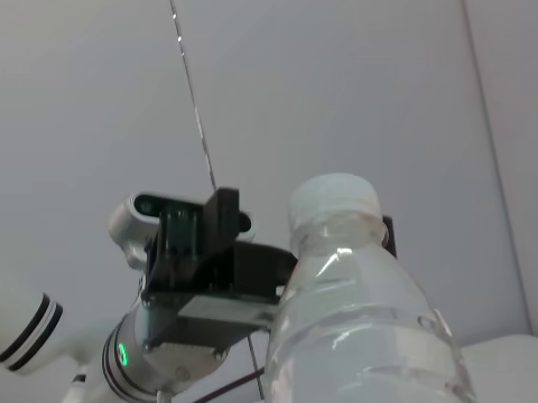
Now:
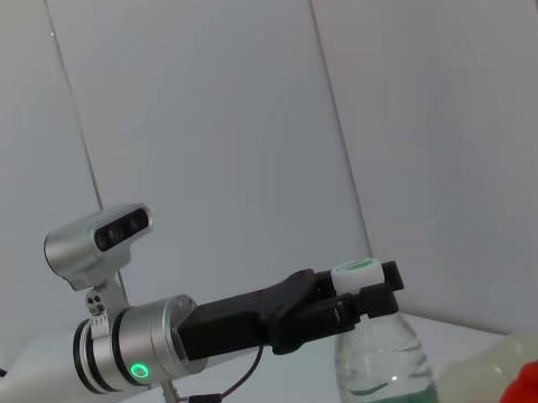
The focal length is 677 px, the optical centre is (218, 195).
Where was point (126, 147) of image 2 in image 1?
[247, 147]
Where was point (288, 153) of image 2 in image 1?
[427, 157]
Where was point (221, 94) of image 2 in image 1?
[353, 91]
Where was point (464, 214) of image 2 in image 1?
out of view
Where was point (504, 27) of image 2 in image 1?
out of view
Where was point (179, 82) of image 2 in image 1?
[308, 77]
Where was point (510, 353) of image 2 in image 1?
out of view
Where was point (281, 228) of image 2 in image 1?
[415, 239]
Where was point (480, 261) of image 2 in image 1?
out of view
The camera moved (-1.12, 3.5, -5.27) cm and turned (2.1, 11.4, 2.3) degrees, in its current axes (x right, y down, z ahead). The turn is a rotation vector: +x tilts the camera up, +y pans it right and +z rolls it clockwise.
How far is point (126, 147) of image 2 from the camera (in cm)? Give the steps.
In image 1: (247, 147)
Lens distortion: small
With the camera's turn undone = (247, 147) rotated by (-2.1, -11.4, -2.3) degrees = (110, 173)
Parallax in y = 173 - 147 = 26 px
Pixels from centre = 173 - 195 = -22 px
Depth = (focal length · move down - pixels from centre · move ahead) / parallax = (677 · 3.5 - (-22) · (-5.27)) / 26 = (2369.5 - 115.94) / 26 = 2253.56 / 26 = 86.7 cm
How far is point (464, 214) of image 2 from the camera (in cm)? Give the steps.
In image 1: out of view, so can't triangulate
Depth ≈ 76.5 cm
